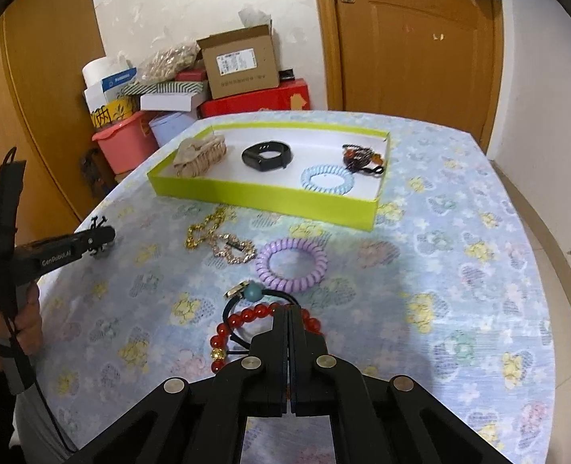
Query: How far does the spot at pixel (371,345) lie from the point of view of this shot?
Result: 0.135 meters
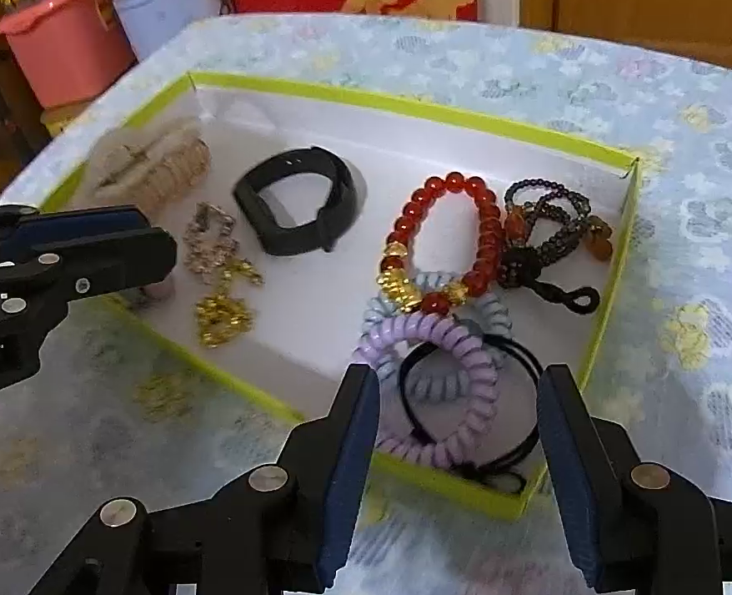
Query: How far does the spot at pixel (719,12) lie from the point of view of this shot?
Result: 0.698 meters
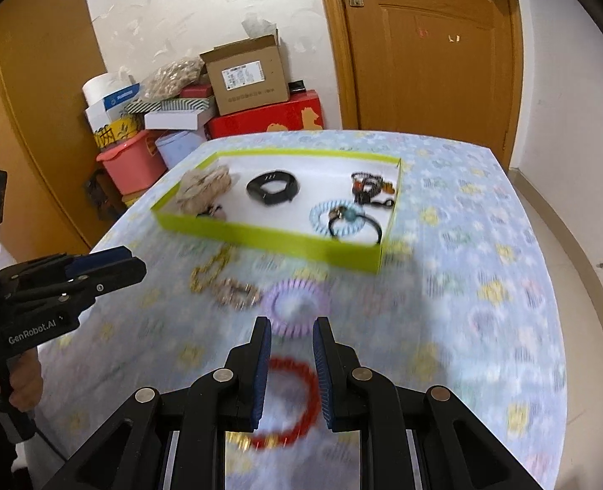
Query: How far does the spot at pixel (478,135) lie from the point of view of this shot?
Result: 0.921 meters
